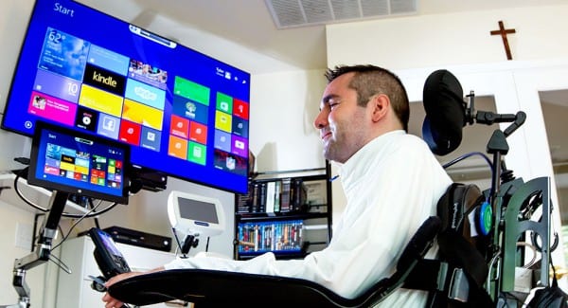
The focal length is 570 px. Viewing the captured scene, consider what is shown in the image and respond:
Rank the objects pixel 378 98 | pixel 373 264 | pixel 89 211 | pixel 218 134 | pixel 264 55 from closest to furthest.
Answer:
pixel 373 264 < pixel 378 98 < pixel 89 211 < pixel 218 134 < pixel 264 55

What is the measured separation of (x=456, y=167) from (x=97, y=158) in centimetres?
195

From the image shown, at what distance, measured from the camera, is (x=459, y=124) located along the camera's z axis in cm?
142

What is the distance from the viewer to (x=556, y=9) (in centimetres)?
349

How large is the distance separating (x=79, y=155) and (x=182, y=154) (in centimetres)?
68

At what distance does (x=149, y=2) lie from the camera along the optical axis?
3465 millimetres

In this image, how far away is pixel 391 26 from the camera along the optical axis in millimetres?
3619

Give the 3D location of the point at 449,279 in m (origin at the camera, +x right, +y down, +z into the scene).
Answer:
(0.31, 0.24, 1.09)

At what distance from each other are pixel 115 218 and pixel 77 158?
45.5 inches

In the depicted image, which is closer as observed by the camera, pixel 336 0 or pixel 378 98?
pixel 378 98

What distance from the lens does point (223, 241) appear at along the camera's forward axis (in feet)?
12.4

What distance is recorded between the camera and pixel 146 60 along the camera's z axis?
295 cm

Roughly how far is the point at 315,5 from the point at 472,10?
987 mm

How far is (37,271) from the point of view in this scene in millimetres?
2680

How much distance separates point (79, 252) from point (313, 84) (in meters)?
2.09

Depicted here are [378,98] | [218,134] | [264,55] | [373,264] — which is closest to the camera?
[373,264]

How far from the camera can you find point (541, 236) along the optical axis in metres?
1.37

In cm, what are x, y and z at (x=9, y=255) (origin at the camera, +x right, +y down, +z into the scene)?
(-119, 44, 248)

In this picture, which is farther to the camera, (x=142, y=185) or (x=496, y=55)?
(x=496, y=55)

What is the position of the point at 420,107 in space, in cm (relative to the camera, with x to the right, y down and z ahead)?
(79, -27, 332)

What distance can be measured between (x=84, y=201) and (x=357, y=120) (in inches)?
65.0

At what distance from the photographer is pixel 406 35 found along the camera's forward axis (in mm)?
3570

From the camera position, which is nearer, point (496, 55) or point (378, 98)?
point (378, 98)
